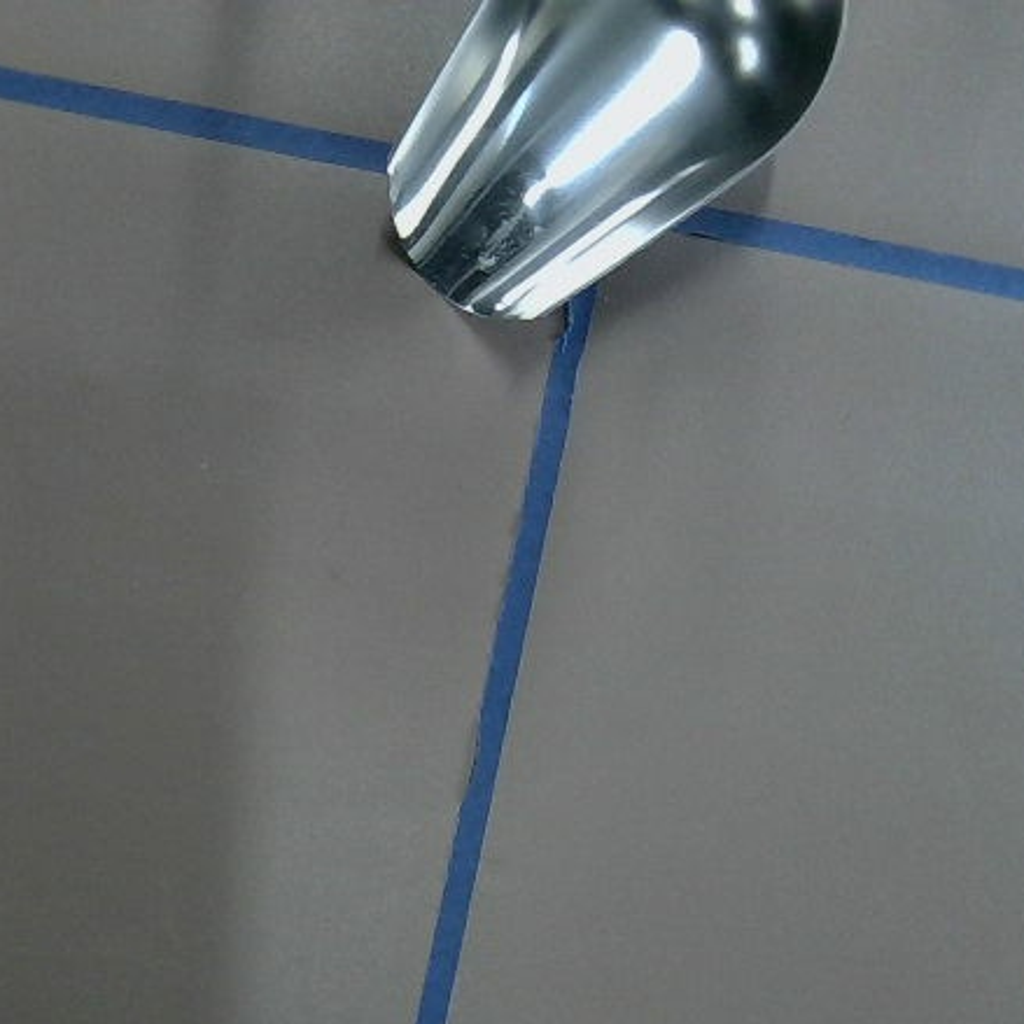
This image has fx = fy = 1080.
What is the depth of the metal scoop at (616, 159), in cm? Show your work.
Real span: about 11.2 cm
Edge pixels: (393, 159), (761, 159)
Span in pixels = 761 - 393 = 368 px
Depth = focal length * real span / span in pixels = 1080 * 11.2 / 368 = 32.9 cm
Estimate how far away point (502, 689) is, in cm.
37.0
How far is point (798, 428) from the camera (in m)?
0.363
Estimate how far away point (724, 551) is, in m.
0.366
